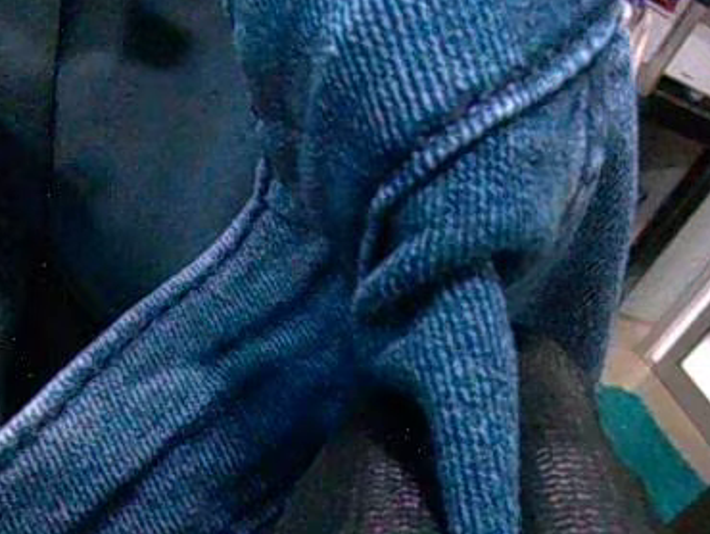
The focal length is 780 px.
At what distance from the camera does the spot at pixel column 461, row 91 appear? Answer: I'd estimate 7.0cm.
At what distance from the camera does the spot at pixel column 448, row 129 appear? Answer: I'd estimate 7.0cm.
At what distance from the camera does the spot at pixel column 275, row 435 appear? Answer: I'd estimate 10.3cm.
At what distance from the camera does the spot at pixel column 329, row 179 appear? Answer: I'd estimate 7.9cm.
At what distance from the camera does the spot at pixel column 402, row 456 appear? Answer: I'd estimate 6.7cm.
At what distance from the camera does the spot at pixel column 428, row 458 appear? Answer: I'd estimate 6.6cm.
